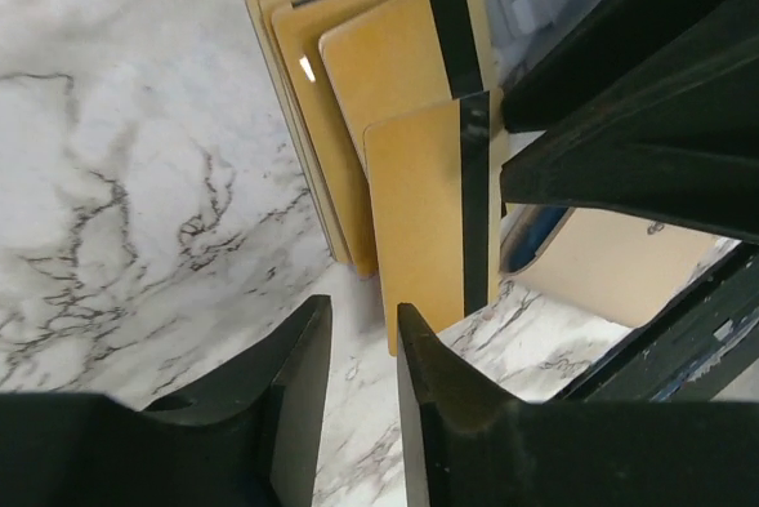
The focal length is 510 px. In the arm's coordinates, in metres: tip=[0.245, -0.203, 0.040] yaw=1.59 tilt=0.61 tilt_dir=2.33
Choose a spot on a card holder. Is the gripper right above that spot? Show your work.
Card holder: pixel (616, 265)
Spot straight below the gripper: (325, 273)
Offset right in the image ≈ 0.122 m
Offset up in the image ≈ -0.017 m
Image right, in the arm's axes = (cos(yaw), sin(yaw)) = (cos(1.59), sin(1.59)) = (-0.019, 1.000)
Image up, in the arm's axes = (-sin(yaw), cos(yaw)) = (-1.000, -0.019)
Move = offset right × image right + offset up × image up = 0.122 × (-0.019, 1.000) + (-0.017) × (-1.000, -0.019) = (0.015, 0.122) m
New position = tip + move = (0.245, -0.203) + (0.015, 0.122) = (0.260, -0.081) m
Distance to move = √(0.015² + 0.122²) = 0.123 m
Lined up (within 0.02 m)? 0.123 ≥ 0.02, so no
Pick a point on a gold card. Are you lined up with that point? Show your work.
Gold card: pixel (436, 158)
Spot straight below the gripper: (325, 273)
Offset right in the image ≈ 0.035 m
Offset up in the image ≈ 0.039 m
Image right, in the arm's axes = (cos(yaw), sin(yaw)) = (cos(1.59), sin(1.59)) = (-0.019, 1.000)
Image up, in the arm's axes = (-sin(yaw), cos(yaw)) = (-1.000, -0.019)
Move = offset right × image right + offset up × image up = 0.035 × (-0.019, 1.000) + 0.039 × (-1.000, -0.019) = (-0.040, 0.034) m
New position = tip + move = (0.245, -0.203) + (-0.040, 0.034) = (0.205, -0.169) m
Distance to move = √((-0.040)² + 0.034²) = 0.052 m
Lined up (within 0.02 m)? 0.052 ≥ 0.02, so no
